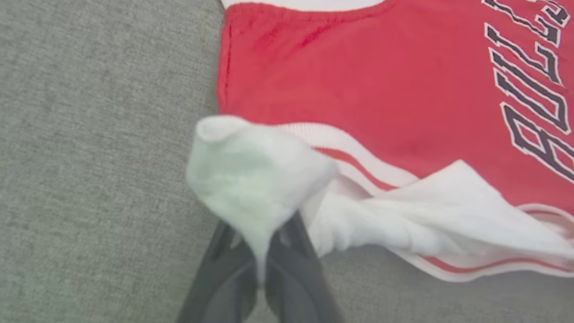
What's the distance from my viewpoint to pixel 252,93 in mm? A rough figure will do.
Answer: ~164 mm
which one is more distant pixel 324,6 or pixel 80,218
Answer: pixel 324,6
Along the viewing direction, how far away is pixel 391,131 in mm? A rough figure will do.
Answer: ~180 mm
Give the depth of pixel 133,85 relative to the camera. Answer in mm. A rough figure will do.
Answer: ~151 mm
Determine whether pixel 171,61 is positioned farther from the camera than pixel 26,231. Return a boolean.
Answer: true
